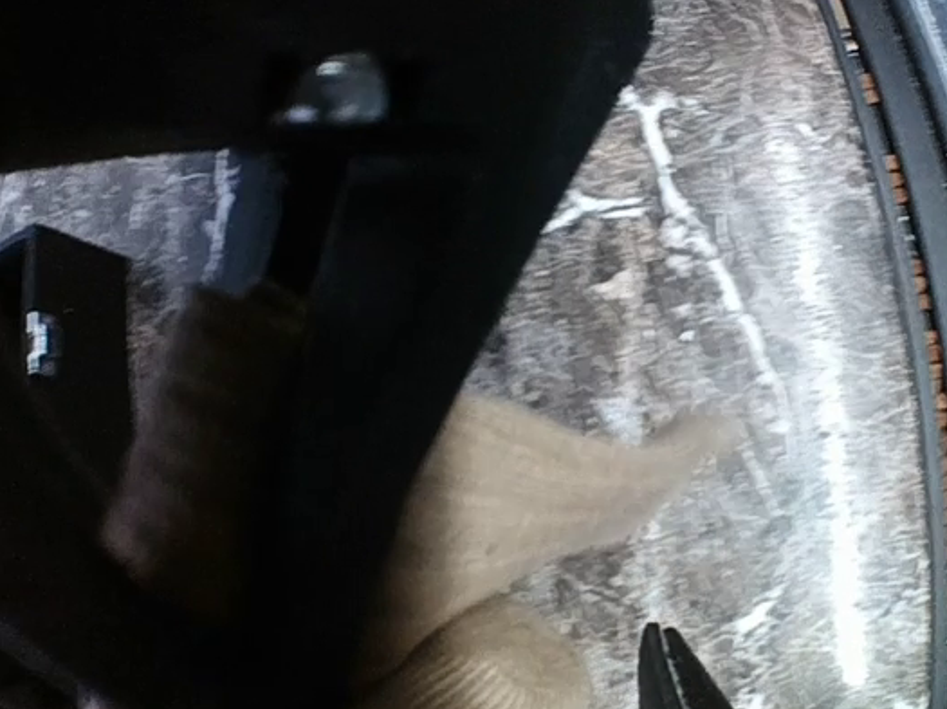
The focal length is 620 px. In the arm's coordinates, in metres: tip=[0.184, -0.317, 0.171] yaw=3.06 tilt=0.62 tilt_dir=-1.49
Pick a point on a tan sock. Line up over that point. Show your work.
Tan sock: pixel (493, 688)
Where the gripper would land: (609, 532)
Error right in the image ≈ -0.006 m
Error up in the image ≈ 0.008 m, ignoring height (the point only appears below the landing spot because of the viewpoint)
Image right, in the arm's axes = (cos(yaw), sin(yaw)) = (cos(3.06), sin(3.06)) = (-0.997, 0.082)
Image up, in the arm's axes = (-sin(yaw), cos(yaw)) = (-0.082, -0.997)
Move = error right × image right + error up × image up = -0.006 × (-0.997, 0.082) + 0.008 × (-0.082, -0.997) = (0.005, -0.008) m
Goal = tip + move = (0.184, -0.317) + (0.005, -0.008) = (0.189, -0.325) m
Distance to move = √(0.005² + (-0.008)²) = 0.009 m
Lined up to begin with (within 0.02 m)? 0.009 < 0.02, so yes
